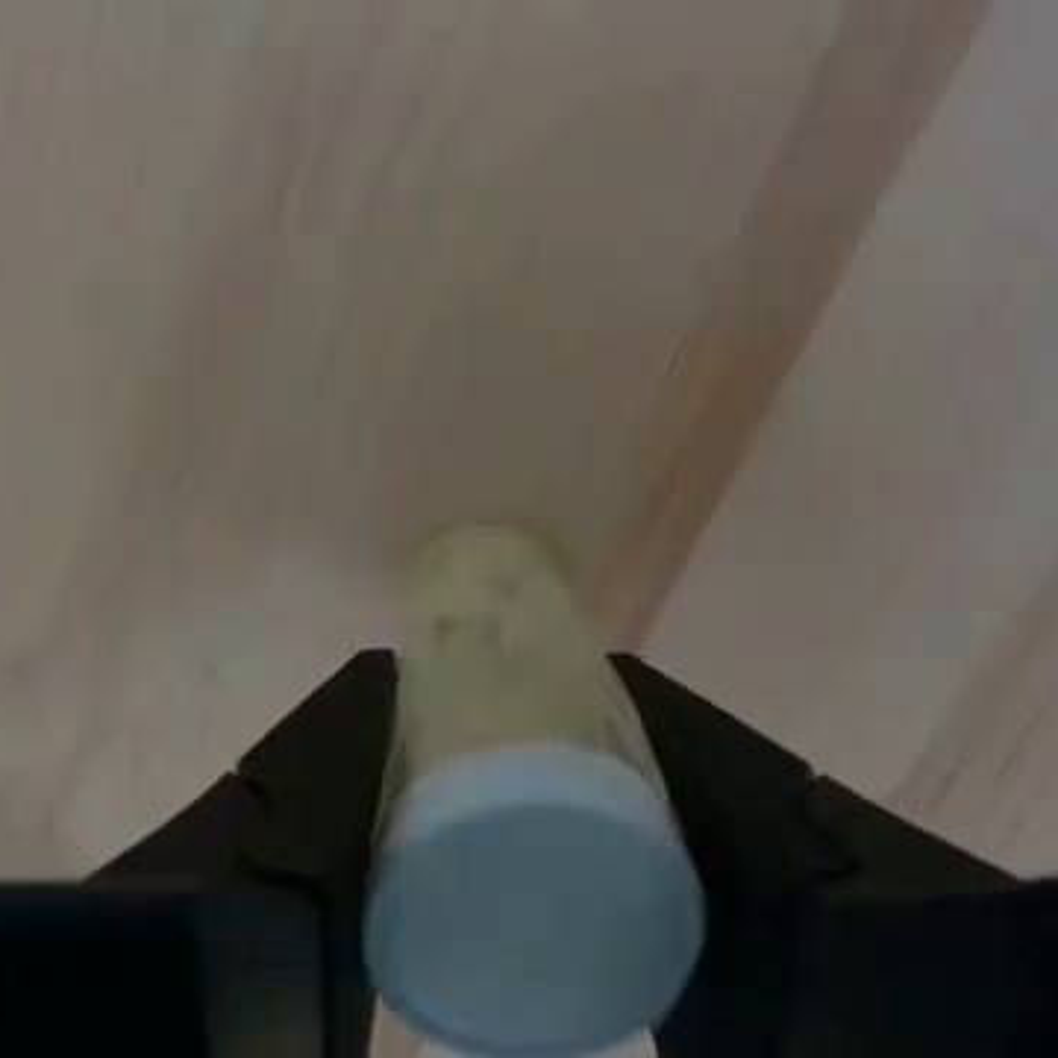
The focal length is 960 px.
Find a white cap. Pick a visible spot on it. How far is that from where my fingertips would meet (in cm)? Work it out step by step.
Where the fingertips would meet: at (500, 704), depth ≈ 11.0 cm
White cap: at (539, 900), depth ≈ 7.0 cm
Ahead = object depth - fingertip depth = 7.0 - 11.0 = -4.0 cm
Right of the fingertips ≈ -0.1 cm
Down from the fingertips ≈ 0.8 cm
Total distance = √(ahead² + right² + down²) = √((-4.0)² + (-0.1)² + 0.8²) = 4.1 cm
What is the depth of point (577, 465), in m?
0.126
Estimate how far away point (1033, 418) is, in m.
0.125
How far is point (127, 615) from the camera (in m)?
0.133
